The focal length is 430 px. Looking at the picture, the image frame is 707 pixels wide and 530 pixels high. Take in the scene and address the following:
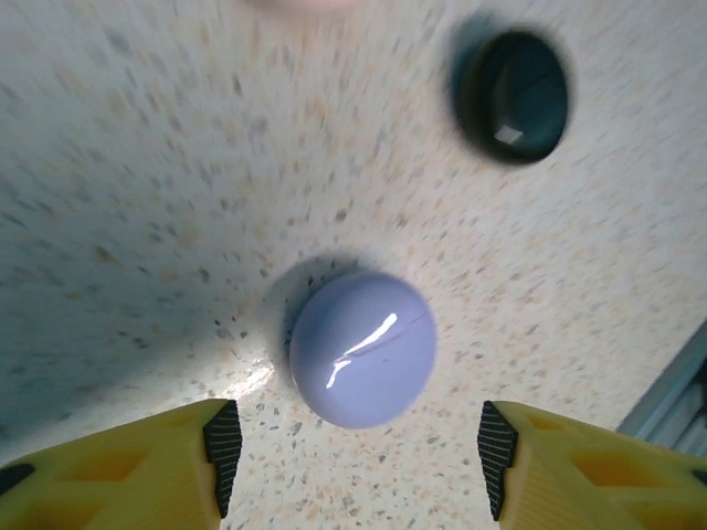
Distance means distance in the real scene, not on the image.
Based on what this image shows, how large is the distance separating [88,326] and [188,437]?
55mm

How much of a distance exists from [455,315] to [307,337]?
70 millimetres

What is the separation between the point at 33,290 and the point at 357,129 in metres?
0.10

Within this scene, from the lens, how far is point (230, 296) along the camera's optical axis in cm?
12.4

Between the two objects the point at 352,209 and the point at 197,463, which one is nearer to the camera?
the point at 197,463

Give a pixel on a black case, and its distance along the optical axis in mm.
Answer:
(514, 95), 146 mm

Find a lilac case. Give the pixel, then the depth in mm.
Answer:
[362, 349], 126 mm

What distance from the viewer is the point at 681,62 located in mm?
230

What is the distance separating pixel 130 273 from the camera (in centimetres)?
11.0

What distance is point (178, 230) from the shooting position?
0.377 ft

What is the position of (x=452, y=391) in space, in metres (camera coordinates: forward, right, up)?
(0.172, 0.040, -0.051)

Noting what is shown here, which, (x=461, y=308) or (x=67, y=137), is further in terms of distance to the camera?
(x=461, y=308)

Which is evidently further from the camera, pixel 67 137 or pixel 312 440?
pixel 312 440

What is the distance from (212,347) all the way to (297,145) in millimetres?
64

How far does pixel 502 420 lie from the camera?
79mm

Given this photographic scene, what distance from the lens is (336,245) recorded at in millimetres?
139

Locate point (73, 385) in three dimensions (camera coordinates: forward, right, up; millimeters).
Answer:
(107, -70, -30)

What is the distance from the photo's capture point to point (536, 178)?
0.599 feet

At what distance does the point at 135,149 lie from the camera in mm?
107
